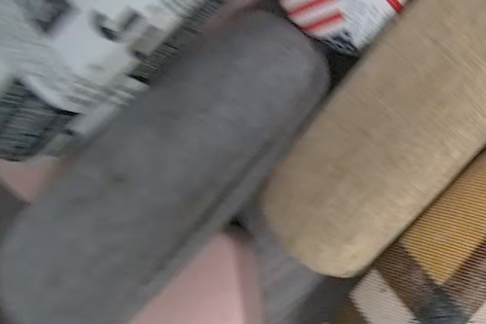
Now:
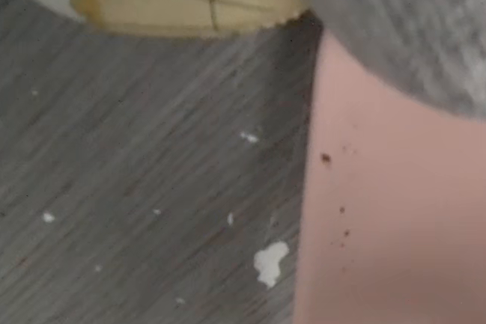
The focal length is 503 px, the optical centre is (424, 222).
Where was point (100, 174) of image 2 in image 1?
out of view
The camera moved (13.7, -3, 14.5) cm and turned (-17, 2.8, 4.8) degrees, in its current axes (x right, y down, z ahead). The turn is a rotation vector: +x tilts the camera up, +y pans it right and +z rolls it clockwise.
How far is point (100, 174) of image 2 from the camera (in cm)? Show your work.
In image 1: out of view, so can't triangulate
Depth: about 10.6 cm
